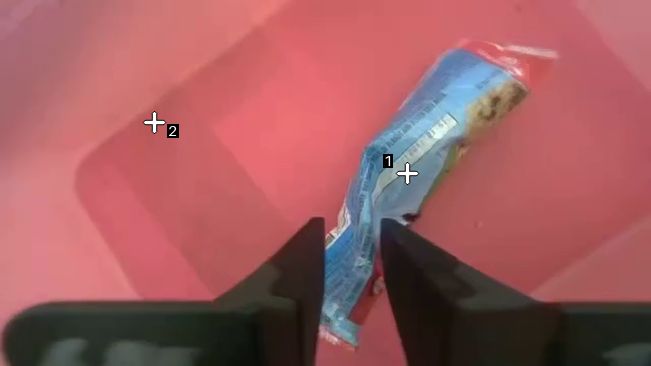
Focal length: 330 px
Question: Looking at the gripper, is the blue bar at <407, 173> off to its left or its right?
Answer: right

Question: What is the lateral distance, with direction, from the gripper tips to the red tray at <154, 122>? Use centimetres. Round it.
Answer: left 10 centimeters

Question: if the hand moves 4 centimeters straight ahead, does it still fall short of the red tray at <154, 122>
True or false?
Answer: true

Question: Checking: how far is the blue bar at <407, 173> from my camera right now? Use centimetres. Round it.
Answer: 12 centimeters

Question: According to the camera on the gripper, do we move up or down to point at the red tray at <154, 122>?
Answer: up

